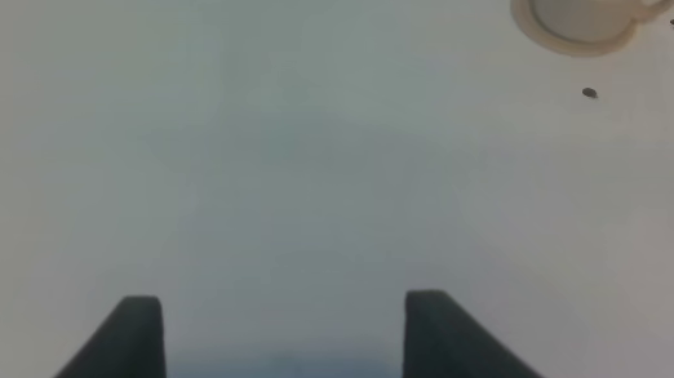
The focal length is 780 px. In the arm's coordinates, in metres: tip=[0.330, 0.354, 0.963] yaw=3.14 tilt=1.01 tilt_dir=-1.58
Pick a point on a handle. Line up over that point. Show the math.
Handle: at (646, 13)
Where the gripper would land: below the image
Error right in the image ≈ 0.186 m
Error up in the image ≈ 0.216 m
Image right, in the arm's axes = (cos(yaw), sin(yaw)) = (cos(3.14), sin(3.14)) = (-1.000, 0.002)
Image up, in the arm's axes = (-sin(yaw), cos(yaw)) = (-0.002, -1.000)
Move = error right × image right + error up × image up = 0.186 × (-1.000, 0.002) + 0.216 × (-0.002, -1.000) = (-0.186, -0.216) m
Target = tip + move = (0.330, 0.354) + (-0.186, -0.216) = (0.144, 0.138) m
Length of the move = √((-0.186)² + (-0.216)²) = 0.285 m
Lined up to begin with (within 0.02 m)? 0.285 ≥ 0.02, so no
